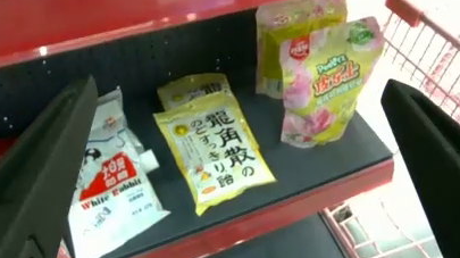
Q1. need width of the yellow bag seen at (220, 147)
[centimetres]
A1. 12.9 centimetres

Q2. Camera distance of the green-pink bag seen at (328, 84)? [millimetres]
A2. 544 millimetres

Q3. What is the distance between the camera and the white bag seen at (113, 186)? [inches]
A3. 20.7 inches

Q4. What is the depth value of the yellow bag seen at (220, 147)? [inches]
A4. 22.9 inches

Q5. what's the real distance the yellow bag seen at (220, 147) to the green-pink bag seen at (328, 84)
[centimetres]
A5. 18.7 centimetres

